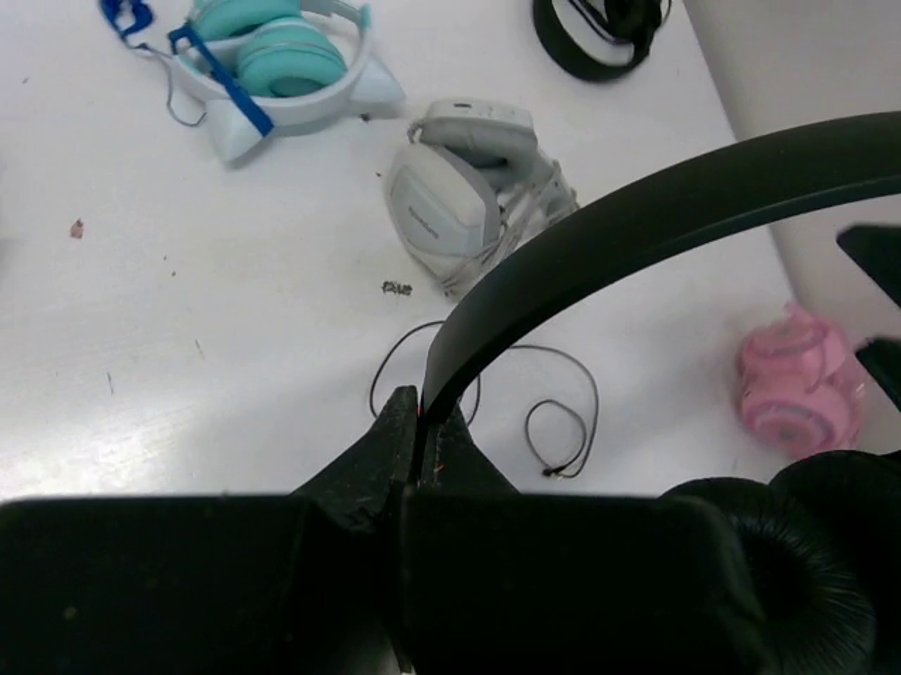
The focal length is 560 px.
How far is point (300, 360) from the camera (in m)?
0.458
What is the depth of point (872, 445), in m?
0.718
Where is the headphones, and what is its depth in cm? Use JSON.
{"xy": [473, 151], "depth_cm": 47.7}
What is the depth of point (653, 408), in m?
0.610
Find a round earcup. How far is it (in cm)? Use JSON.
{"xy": [821, 625], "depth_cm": 15.1}
